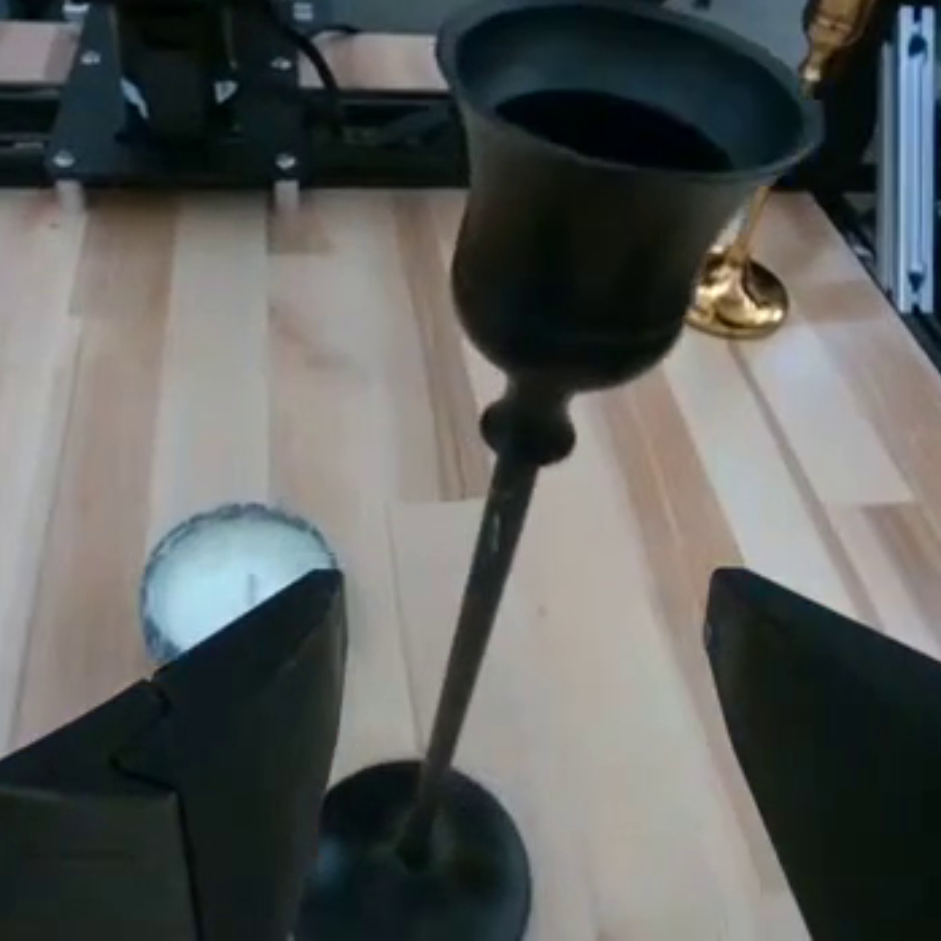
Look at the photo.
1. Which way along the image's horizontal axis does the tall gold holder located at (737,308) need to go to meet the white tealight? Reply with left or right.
left
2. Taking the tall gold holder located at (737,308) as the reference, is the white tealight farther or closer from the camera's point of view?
closer
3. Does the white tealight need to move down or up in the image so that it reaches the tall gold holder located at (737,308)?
up
